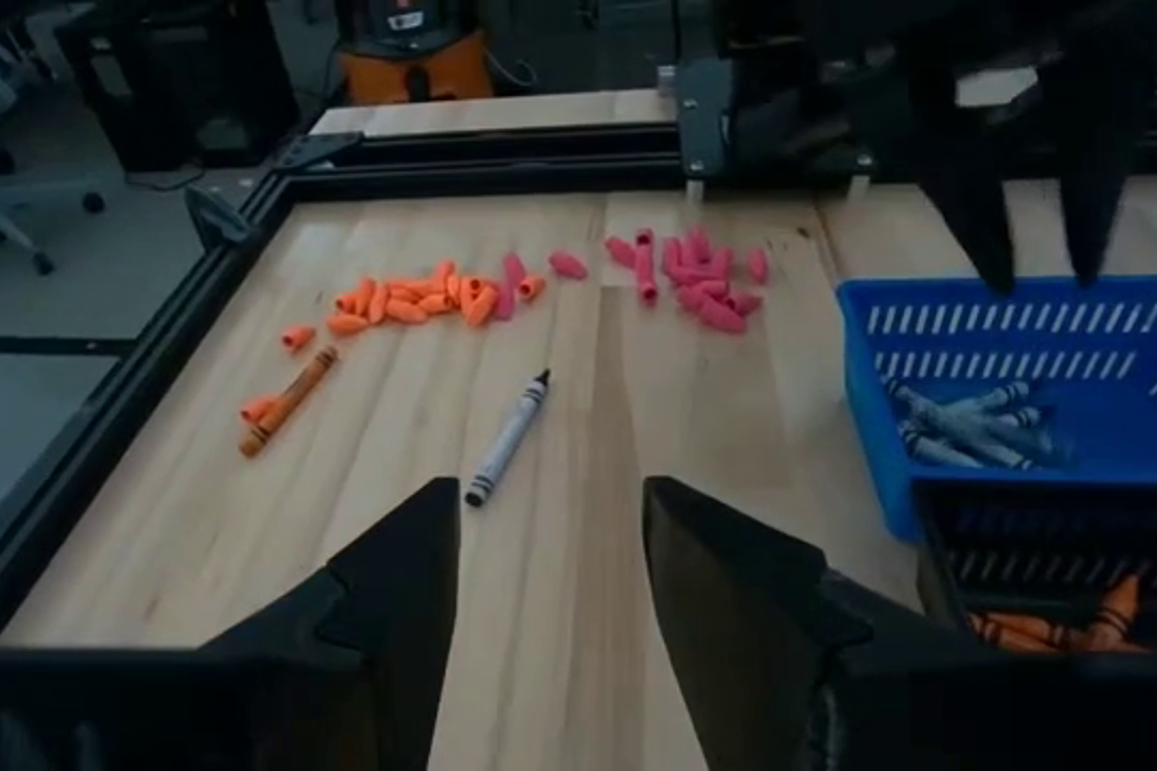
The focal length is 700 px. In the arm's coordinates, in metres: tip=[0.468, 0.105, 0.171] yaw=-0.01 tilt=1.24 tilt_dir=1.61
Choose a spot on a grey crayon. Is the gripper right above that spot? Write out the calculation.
Grey crayon: at (506, 435)
Spot straight below the gripper: below the picture
Offset right in the picture ≈ -0.030 m
Offset up in the picture ≈ 0.178 m
Picture right, in the arm's axes = (cos(yaw), sin(yaw)) = (cos(-0.01), sin(-0.01)) = (1.000, -0.010)
Picture up, in the arm's axes = (-sin(yaw), cos(yaw)) = (0.010, 1.000)
Move = offset right × picture right + offset up × picture up = -0.030 × (1.000, -0.010) + 0.178 × (0.010, 1.000) = (-0.028, 0.178) m
Target = tip + move = (0.468, 0.105) + (-0.028, 0.178) = (0.440, 0.283) m
Distance to move = √((-0.028)² + 0.178²) = 0.180 m
Lined up (within 0.02 m)? 0.180 ≥ 0.02, so no
